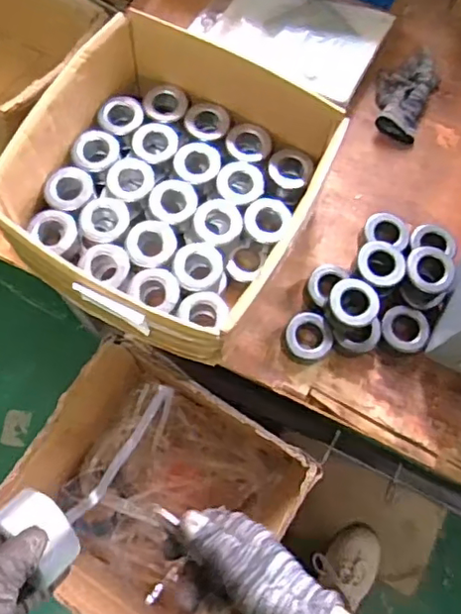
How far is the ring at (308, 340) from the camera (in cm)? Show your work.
Opposite edges: (308, 311), (308, 363)
Real size ≈ 6.6 cm
Size in the image = 363 − 311 = 52 px
Focal length ≈ 580 px
Distance from the camera = focal length × real size / size in the image = 580 × 6.6 / 52 = 73.6 cm
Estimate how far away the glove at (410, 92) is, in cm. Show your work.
Opposite edges: (424, 51), (386, 137)
Real size ≈ 14.1 cm
Size in the image = √((424 − 386)² + (137 − 51)²) = 94 px
Distance from the camera = focal length × real size / size in the image = 580 × 14.1 / 94 = 87.0 cm
